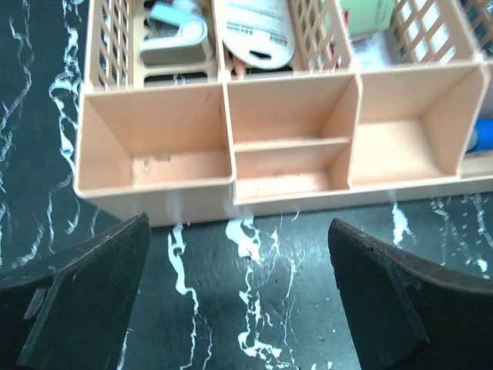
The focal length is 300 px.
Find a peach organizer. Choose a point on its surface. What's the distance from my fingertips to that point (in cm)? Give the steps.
Where the fingertips would meet: at (237, 225), depth ≈ 14.9 cm
Peach organizer: at (331, 132), depth ≈ 22.7 cm
Forward = object depth − fingertip depth = 22.7 − 14.9 = 7.8 cm
Right of the fingertips ≈ 7.0 cm
Down from the fingertips ≈ -6.0 cm
Distance = √(forward² + right² + down²) = √(7.8² + 7.0² + (-6.0)²) = 12.1 cm
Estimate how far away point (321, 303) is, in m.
0.22
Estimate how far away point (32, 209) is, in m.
0.24
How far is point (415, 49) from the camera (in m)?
0.24
